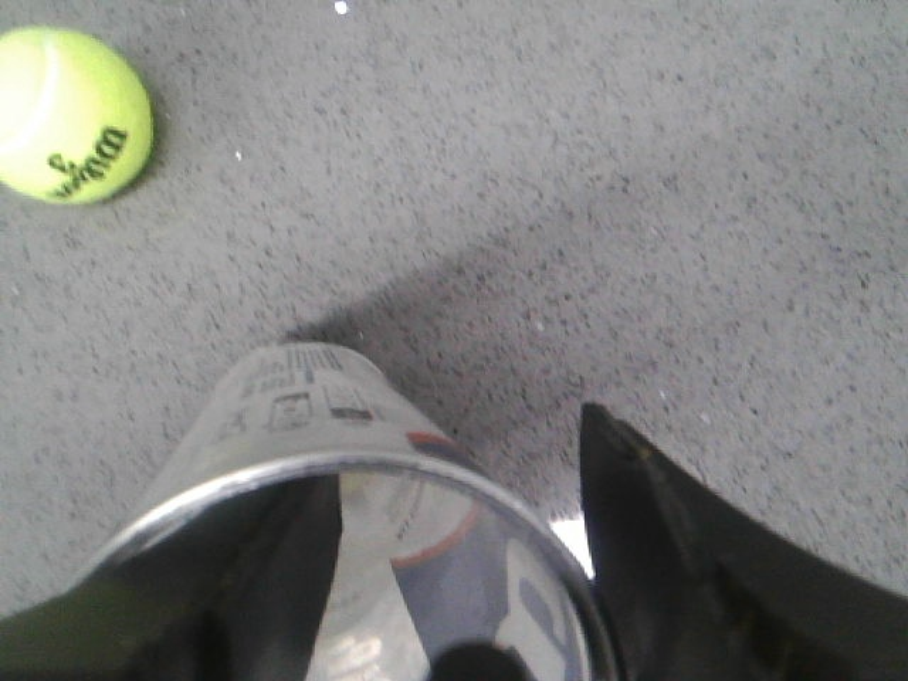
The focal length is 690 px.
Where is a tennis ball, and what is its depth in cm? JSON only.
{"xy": [74, 102], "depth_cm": 26.2}
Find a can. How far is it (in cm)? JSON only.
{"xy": [446, 563], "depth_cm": 14.8}
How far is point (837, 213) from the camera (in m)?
0.30
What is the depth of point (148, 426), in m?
0.29
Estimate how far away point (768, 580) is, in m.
0.07
